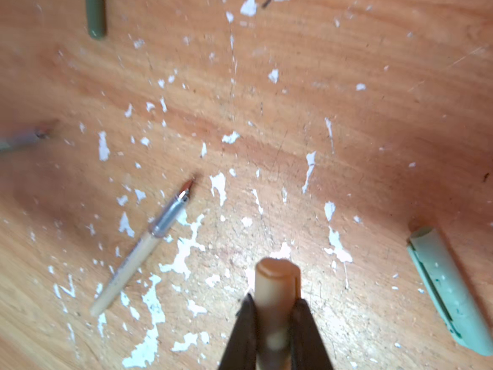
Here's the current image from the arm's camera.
[request] Determine the physical width of the pale green pen cap at [454, 301]. Measure in centimetres. Roughly is fine.
[reply] 2 centimeters.
